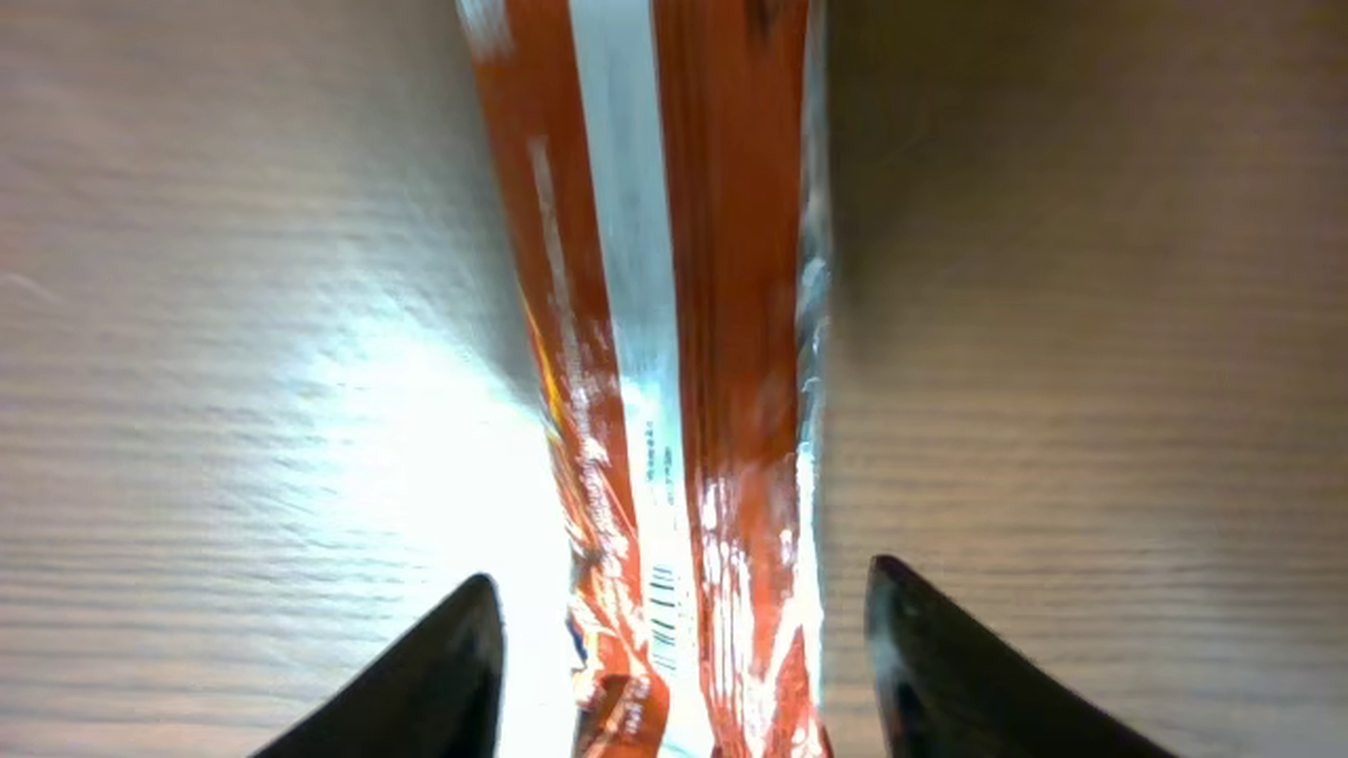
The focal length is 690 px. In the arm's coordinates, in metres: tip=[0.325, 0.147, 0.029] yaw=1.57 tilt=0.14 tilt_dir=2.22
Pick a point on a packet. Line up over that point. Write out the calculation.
Packet: pixel (653, 95)
Where the gripper would land: (661, 596)
Offset right in the picture ≈ -0.001 m
Offset up in the picture ≈ 0.069 m
Picture right, in the arm's axes = (cos(yaw), sin(yaw)) = (cos(1.57), sin(1.57)) = (0.001, 1.000)
Picture up, in the arm's axes = (-sin(yaw), cos(yaw)) = (-1.000, 0.001)
Move = offset right × picture right + offset up × picture up = -0.001 × (0.001, 1.000) + 0.069 × (-1.000, 0.001) = (-0.069, -0.001) m
Goal = tip + move = (0.325, 0.147) + (-0.069, -0.001) = (0.256, 0.146) m
Distance to move = √((-0.069)² + (-0.001)²) = 0.069 m
Lined up already (within 0.02 m)? 0.069 ≥ 0.02, so no
